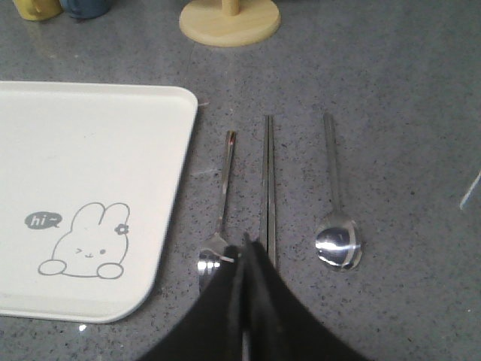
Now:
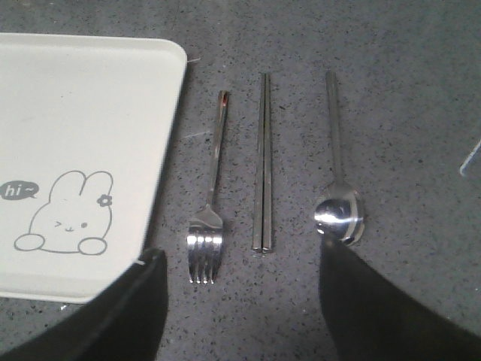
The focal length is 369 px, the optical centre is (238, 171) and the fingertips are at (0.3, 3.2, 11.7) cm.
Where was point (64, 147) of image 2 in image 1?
[85, 182]
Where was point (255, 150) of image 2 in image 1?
[260, 183]
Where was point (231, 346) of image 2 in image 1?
out of view
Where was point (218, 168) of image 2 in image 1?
[226, 200]
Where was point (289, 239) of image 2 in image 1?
[292, 264]
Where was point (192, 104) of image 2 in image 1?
[202, 143]
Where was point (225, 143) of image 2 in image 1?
[233, 177]
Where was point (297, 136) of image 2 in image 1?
[298, 171]
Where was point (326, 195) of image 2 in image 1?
[326, 224]
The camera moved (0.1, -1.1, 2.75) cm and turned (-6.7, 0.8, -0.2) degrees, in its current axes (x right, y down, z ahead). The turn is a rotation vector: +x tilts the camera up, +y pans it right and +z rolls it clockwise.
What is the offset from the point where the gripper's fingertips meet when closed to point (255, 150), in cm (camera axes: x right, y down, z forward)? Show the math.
Match in image 1: (260, 183)
Lens distortion: small
Without the rotation = (260, 183) rotated by (6.7, -0.8, 0.2) degrees = (255, 140)
Parallax in y = 140 − 150 = -10 px
Pixels from centre = 140 − 171 = -31 px
Depth = (focal length × move down − pixels from centre × move ahead) ÷ parallax = (369 × (-1.1) − (-31) × 2.75) ÷ (-10) = (-405.9 − (-85.25)) ÷ (-10) = -320.65 ÷ (-10) = 32.1 cm
Right of the camera = (x − centre x) × depth ÷ focal length = (255 − 238) × 32.1 ÷ 369 = 1.5 cm
Down from the camera = (y − centre y) × depth ÷ focal length = (150 − 171) × 32.1 ÷ 369 = -1.8 cm
From the fingertips = (right, down, depth) − fingertips = (1.5, -1.8, 32.1) − (0.3, 3.2, 11.7) = (1.2, -5.0, 20.4) cm
Between the fingers? no
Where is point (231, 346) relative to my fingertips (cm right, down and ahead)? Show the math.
Match in image 1: out of view, so can't triangulate
Depth by eye ≈ 23.0 cm
Right of the camera = (x − centre x) × depth ÷ focal length = (231 − 238) × 23.0 ÷ 369 = -0.4 cm
Down from the camera = (y − centre y) × depth ÷ focal length = (346 − 171) × 23.0 ÷ 369 = 10.9 cm
From the fingertips = (right, down, depth) − fingertips = (-0.4, 10.9, 23.0) − (0.3, 3.2, 11.7) = (-0.7, 7.7, 11.3) cm
Between the fingers? no
